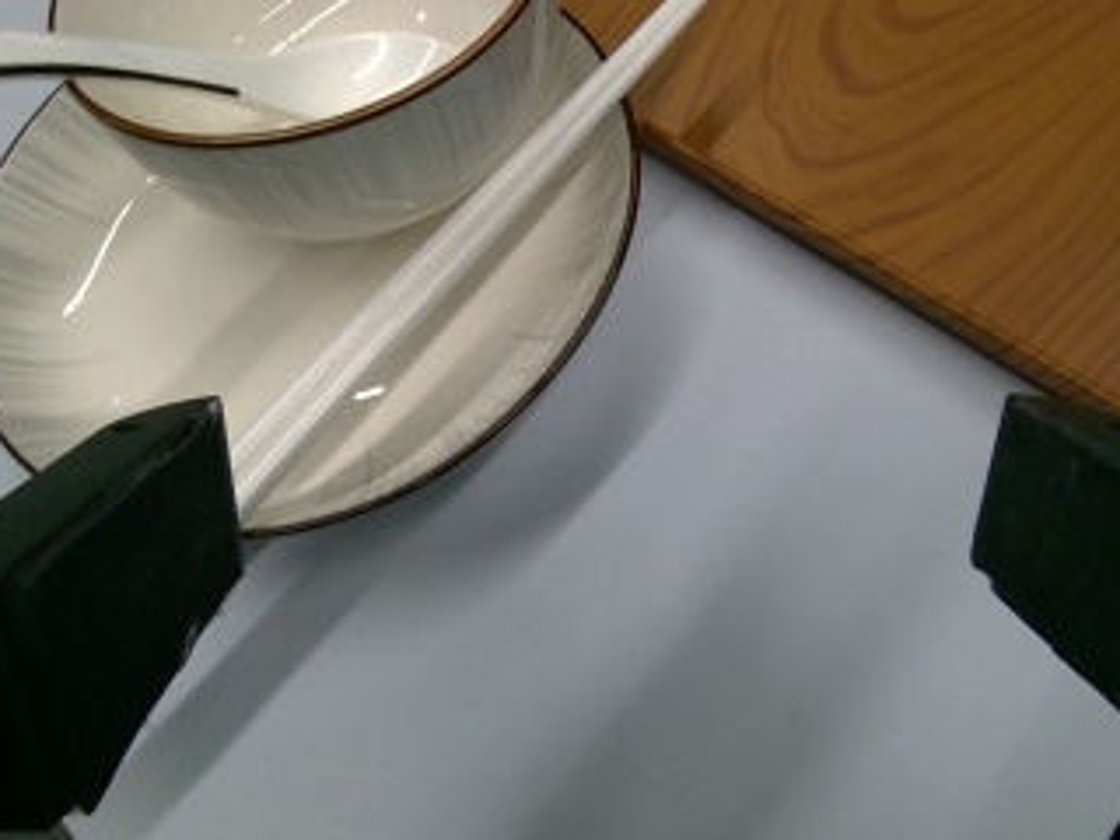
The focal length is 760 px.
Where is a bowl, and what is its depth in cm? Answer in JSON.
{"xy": [327, 180], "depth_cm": 15.5}
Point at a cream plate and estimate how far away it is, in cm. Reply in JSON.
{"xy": [138, 306], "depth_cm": 21.8}
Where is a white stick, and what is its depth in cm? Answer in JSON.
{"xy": [278, 442], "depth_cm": 19.4}
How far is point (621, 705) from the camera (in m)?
0.17
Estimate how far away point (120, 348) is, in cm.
21.2
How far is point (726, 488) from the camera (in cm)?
18.2
